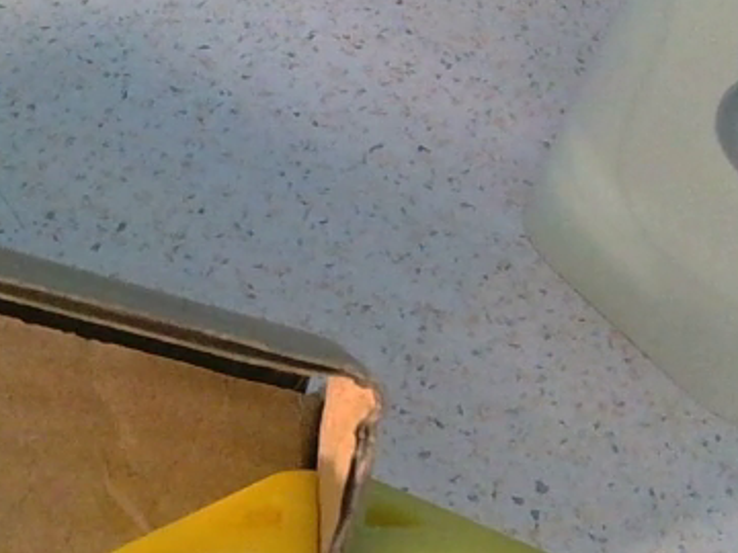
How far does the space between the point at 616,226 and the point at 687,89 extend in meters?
0.06

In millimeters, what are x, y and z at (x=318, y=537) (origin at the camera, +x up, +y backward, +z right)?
(-24, -76, -5)

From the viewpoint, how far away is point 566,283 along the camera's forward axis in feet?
0.98

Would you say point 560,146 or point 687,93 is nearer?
point 687,93

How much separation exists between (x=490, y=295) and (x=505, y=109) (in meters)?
0.09

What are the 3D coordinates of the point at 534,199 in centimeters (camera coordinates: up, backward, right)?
(2.8, -29.6, 6.0)

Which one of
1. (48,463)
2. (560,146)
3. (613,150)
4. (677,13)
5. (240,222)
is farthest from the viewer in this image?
(240,222)

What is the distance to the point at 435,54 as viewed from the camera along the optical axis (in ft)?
1.12

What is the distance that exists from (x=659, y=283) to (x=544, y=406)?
0.06 metres

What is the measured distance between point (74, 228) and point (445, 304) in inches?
5.39

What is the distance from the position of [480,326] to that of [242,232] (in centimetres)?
9.2

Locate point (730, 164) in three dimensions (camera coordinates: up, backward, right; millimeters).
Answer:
(29, -207, 91)

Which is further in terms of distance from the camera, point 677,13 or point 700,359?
point 700,359

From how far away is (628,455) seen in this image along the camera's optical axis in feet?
0.90

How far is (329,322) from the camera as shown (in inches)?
11.09

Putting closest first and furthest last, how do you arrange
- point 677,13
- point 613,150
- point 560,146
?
point 677,13
point 613,150
point 560,146

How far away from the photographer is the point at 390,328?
283mm

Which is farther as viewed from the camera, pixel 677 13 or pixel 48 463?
pixel 677 13

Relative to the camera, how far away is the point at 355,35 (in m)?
0.34

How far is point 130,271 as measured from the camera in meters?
0.28

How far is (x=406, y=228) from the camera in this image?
0.991 ft

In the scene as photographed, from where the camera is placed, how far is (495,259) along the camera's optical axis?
301 mm

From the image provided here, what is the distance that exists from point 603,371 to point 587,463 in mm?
33
